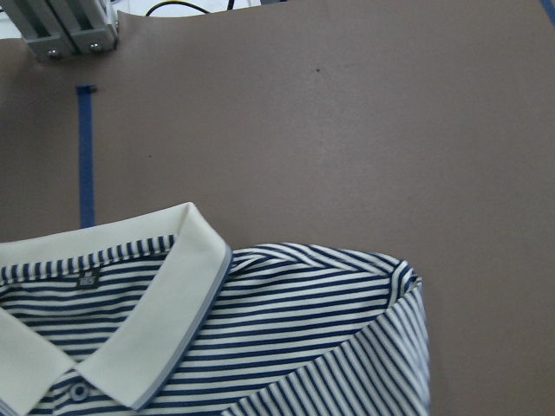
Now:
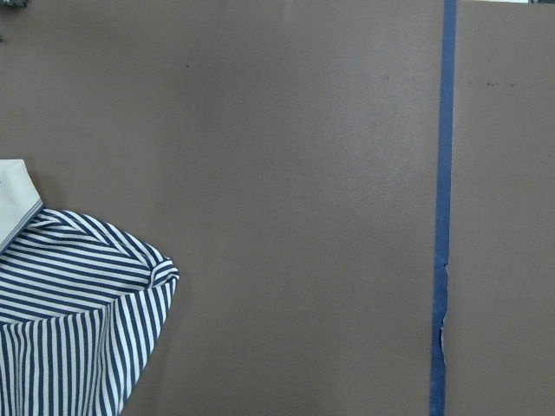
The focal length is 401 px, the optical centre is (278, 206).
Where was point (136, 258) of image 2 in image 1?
[365, 270]
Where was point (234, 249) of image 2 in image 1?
[457, 230]
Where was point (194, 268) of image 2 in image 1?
[426, 263]
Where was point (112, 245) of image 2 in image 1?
[329, 266]
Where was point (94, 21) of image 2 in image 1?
[198, 49]
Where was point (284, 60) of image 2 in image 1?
[412, 44]
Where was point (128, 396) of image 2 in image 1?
out of view
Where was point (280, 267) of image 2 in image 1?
[512, 234]
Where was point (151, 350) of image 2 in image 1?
[429, 365]
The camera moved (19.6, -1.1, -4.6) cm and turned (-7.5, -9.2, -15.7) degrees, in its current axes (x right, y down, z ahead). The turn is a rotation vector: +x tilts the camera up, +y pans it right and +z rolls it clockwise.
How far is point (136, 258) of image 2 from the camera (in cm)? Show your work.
Match in image 1: (365, 270)
Lens distortion: small
Without the rotation = (365, 270) rotated by (7.5, 9.2, 15.7) degrees = (418, 250)
Disparity in x = 418 − 136 = 282 px
Pixels from centre = 418 − 278 = 140 px
Depth = (focal length × move right − pixels from centre × move ahead) / disparity = (401 × 19.6 − 140 × (-4.6)) / 282 = (7859.6 − (-644)) / 282 = 8503.6 / 282 = 30.2 cm
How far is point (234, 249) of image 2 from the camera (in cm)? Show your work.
Match in image 1: (457, 230)
Lens distortion: small
Without the rotation = (457, 230) rotated by (7.5, 9.2, 15.7) degrees = (531, 239)
Disparity in x = 531 − 234 = 297 px
Pixels from centre = 531 − 278 = 253 px
Depth = (focal length × move right − pixels from centre × move ahead) / disparity = (401 × 19.6 − 253 × (-4.6)) / 297 = (7859.6 − (-1163.8)) / 297 = 9023.4 / 297 = 30.4 cm
